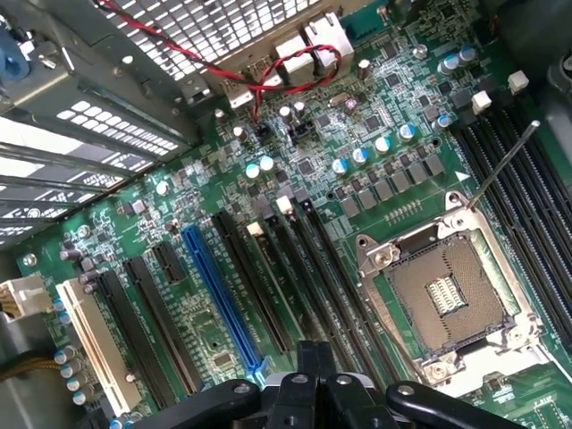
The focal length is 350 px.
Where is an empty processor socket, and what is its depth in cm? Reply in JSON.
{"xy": [447, 307], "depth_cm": 20.0}
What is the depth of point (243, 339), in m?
0.20
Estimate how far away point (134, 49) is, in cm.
13.8
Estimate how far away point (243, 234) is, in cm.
21.2
